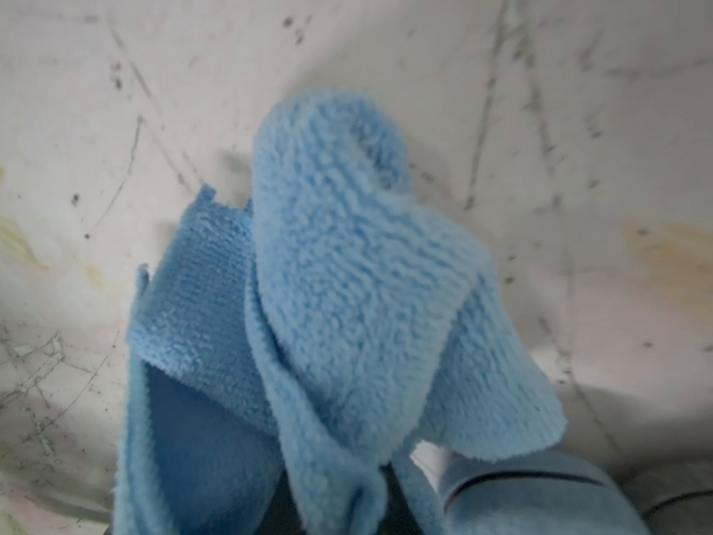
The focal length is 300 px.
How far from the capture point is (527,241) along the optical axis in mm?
93

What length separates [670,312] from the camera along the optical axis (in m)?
0.097

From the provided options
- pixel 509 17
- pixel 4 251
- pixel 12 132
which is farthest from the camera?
pixel 4 251

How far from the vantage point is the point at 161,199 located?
100 mm

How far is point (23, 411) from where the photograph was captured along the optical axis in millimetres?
161

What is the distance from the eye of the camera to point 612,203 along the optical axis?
0.087 m

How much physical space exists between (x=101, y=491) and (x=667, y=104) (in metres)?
0.313

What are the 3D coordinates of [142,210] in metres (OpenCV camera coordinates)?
(-0.078, -0.019, 0.102)

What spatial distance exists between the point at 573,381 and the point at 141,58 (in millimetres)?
168

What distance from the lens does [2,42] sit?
0.279 feet

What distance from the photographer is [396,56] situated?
78mm

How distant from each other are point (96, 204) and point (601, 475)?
0.641ft

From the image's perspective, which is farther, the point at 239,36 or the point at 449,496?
the point at 449,496

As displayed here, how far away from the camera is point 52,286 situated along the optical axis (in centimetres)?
12.1

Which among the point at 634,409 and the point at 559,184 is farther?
the point at 634,409

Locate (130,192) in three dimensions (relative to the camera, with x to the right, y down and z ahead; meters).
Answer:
(-0.081, -0.025, 0.100)

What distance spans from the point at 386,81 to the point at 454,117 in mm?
20

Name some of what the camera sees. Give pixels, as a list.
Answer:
- cloth [349, 277]
